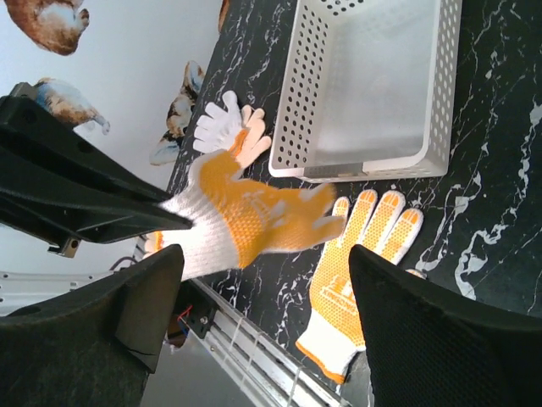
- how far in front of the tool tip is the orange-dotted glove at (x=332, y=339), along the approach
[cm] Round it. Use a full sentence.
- Ignoring sideways offset, the orange-dotted glove at (x=332, y=339) is ahead of the fingertips along the gripper's axis by 6 cm.
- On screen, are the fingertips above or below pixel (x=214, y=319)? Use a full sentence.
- The fingertips appear above pixel (x=214, y=319) in the photo.
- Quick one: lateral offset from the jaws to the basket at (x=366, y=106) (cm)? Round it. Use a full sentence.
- Compared with the fingertips, the basket at (x=366, y=106) sits off to the side by 13 cm to the right.
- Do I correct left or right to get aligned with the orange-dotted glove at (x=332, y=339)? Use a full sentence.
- The orange-dotted glove at (x=332, y=339) is positioned to the gripper's right.
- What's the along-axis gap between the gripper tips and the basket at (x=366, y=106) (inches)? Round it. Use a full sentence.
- The approach depth from the fingertips to the basket at (x=366, y=106) is about 13 in.
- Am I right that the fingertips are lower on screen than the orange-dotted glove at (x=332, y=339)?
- No.
